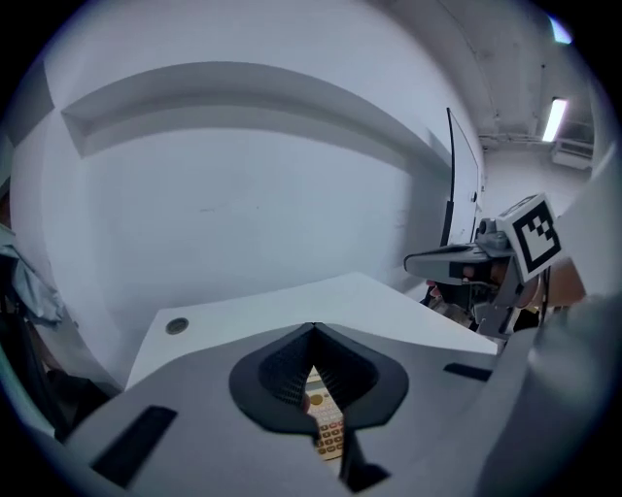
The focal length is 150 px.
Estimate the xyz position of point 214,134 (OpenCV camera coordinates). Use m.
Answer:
(-0.334, -0.391, 0.372)

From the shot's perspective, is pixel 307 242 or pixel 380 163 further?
pixel 380 163

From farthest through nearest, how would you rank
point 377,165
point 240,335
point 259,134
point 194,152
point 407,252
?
point 407,252 → point 377,165 → point 259,134 → point 194,152 → point 240,335

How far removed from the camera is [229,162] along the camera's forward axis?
16.76 inches

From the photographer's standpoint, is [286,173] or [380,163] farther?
[380,163]

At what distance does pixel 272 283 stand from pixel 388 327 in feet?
1.514

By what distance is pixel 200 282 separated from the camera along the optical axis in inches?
18.64

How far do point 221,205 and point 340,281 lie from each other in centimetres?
54.6

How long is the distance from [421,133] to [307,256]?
933mm

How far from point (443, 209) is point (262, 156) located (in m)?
1.771

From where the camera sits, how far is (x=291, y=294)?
1.646 feet

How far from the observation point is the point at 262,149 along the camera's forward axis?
18.11 inches

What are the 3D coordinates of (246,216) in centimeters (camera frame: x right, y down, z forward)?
(-23.6, -11.3, 49.9)

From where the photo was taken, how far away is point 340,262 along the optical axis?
29.21 inches

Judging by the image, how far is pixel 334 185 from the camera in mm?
622

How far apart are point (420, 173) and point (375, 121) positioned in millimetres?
636

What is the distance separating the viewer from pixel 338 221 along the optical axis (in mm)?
678

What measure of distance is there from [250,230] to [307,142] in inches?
16.62

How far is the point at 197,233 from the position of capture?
1.430 feet

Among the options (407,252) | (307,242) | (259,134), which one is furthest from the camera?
(407,252)

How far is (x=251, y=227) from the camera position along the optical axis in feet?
1.693

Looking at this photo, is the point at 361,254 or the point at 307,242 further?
the point at 361,254

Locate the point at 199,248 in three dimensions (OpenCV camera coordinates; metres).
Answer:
(-0.400, 0.004, 0.450)
